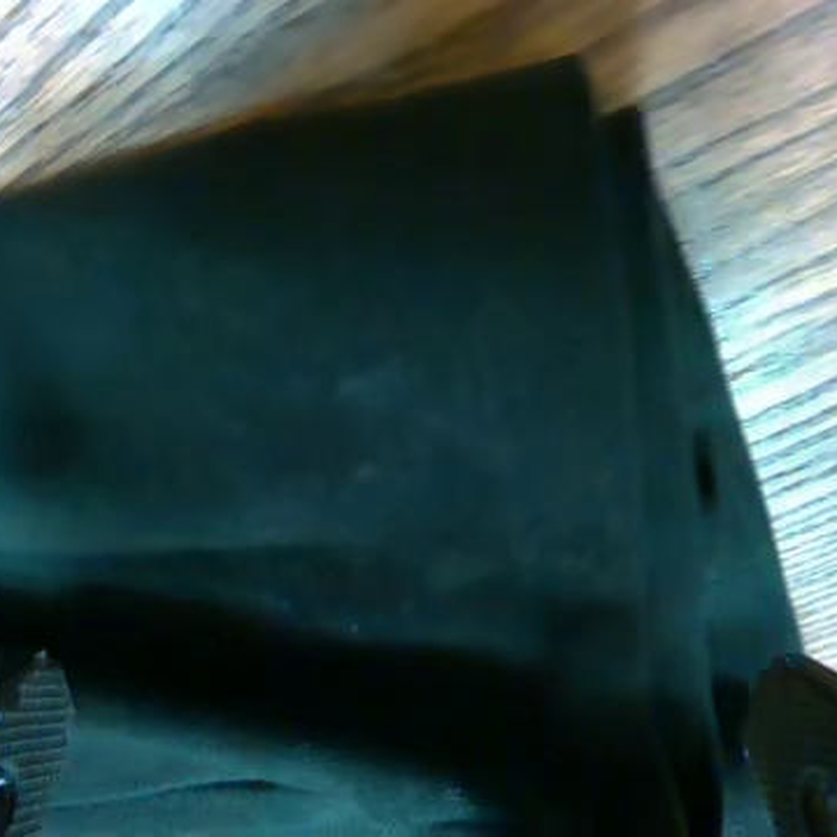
- Is the fabric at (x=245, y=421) located on the left relative to the gripper in this image? True or false?
- True.
- Determine if the end effector, advanced 20 mm along its pointing direction, would still be short of the fabric. True or false?
- True.
- Need the vertical delta between the gripper's pointing axis and the fabric in gripper coordinates.
- Up: 21 mm.
